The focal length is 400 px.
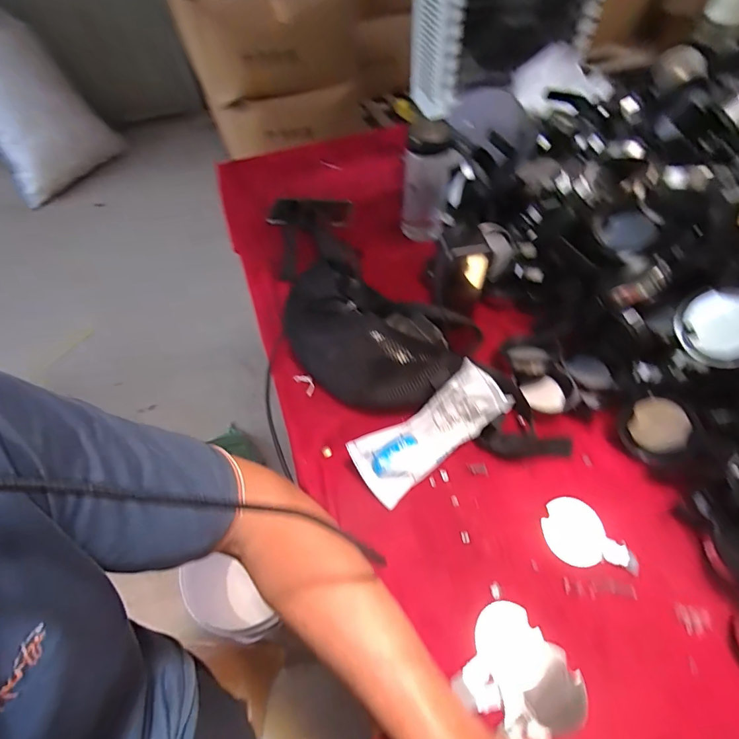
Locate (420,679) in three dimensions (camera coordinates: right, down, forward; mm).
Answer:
(37, 226, 292)

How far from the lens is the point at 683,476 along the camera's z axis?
419mm

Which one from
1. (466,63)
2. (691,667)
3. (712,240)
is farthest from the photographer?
(466,63)

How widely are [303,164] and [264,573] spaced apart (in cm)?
79.9

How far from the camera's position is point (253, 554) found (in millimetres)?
347

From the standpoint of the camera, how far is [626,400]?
1.510ft

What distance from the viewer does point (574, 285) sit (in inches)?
19.29

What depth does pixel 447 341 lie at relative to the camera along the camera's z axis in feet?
1.652

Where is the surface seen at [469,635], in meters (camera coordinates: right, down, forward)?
(0.089, 0.235, 0.354)

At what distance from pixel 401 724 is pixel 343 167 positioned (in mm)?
886

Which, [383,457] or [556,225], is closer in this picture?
[383,457]

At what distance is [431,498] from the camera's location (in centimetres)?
42.5

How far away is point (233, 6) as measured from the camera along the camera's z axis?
1.582 meters

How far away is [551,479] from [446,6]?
5.056ft

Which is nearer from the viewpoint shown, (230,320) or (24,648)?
(24,648)

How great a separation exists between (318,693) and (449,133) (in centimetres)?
116.8

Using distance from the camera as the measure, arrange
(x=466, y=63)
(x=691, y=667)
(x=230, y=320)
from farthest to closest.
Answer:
(x=230, y=320) → (x=466, y=63) → (x=691, y=667)

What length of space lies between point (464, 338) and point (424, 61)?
4.881 ft

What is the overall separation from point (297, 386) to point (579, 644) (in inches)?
15.23

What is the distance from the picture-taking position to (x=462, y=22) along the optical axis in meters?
1.290

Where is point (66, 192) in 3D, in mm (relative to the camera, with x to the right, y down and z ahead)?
(-1668, -973, 2206)

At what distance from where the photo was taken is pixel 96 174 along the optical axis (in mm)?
2225

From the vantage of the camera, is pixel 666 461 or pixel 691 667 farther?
pixel 666 461
